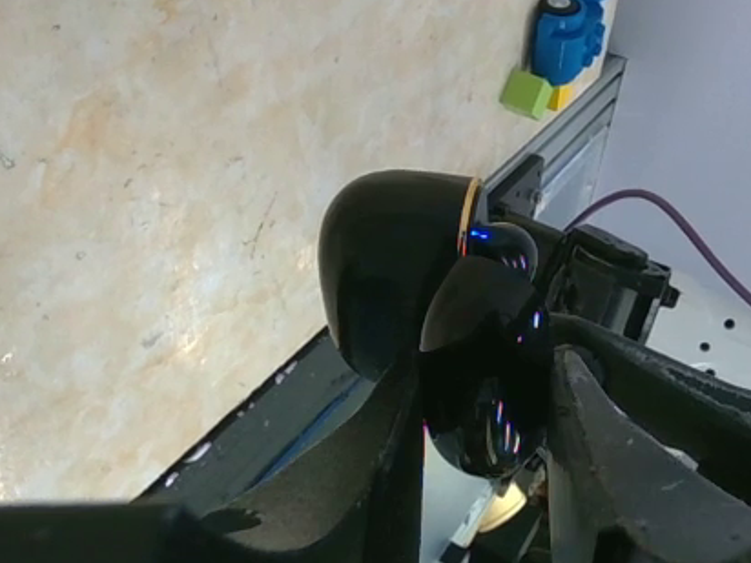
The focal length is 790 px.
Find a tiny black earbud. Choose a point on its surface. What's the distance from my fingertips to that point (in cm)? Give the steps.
Where the fingertips would meet: at (490, 370), depth: about 14.9 cm
Tiny black earbud: at (485, 345), depth: about 13.0 cm
Forward = object depth - fingertip depth = 13.0 - 14.9 = -1.9 cm
Right of the fingertips: about -0.1 cm
Down from the fingertips: about -0.7 cm
Total distance = sqrt(forward^2 + right^2 + down^2) = sqrt((-1.9)^2 + (-0.1)^2 + (-0.7)^2) = 2.0 cm
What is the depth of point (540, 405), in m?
0.139
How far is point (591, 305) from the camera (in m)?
0.525
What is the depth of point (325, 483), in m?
0.085
